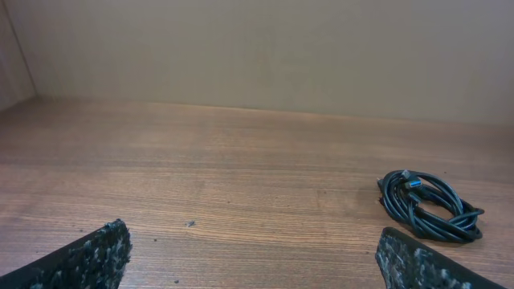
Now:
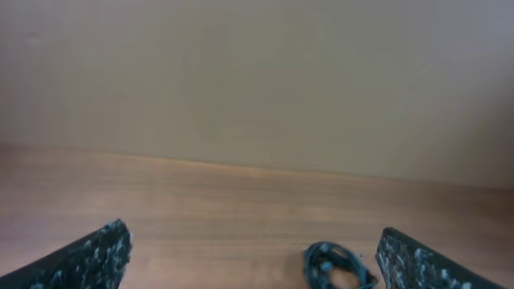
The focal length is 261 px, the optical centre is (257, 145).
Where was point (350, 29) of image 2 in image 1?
out of view
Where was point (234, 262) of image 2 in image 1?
[297, 190]
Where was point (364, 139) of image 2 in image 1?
[438, 72]
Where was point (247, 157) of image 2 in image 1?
[300, 102]
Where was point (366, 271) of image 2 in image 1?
[461, 200]
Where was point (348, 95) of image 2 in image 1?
[419, 15]
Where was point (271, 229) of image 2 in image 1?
[335, 163]
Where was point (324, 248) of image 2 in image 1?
[405, 174]
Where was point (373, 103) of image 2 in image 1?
[450, 23]
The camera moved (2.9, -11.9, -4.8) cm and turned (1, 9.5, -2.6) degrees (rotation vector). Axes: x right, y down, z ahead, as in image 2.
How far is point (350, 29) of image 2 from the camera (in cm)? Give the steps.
Match in image 1: out of view, so can't triangulate
Depth ≈ 53.8 cm
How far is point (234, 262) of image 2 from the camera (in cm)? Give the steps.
Match in image 1: (297, 190)
Lens distortion: small
Without the rotation = (297, 190) rotated by (-1, -9.5, 2.6) degrees = (251, 195)
Disparity in y = 195 - 262 = -67 px
Pixels from centre = 195 - 145 = 50 px
Depth = (focal length · move down - pixels from centre · move ahead) / disparity = (261 · (-11.9) - 50 · (-4.8)) / (-67) = (-3105.9 - (-240)) / (-67) = -2865.9 / (-67) = 42.8 cm
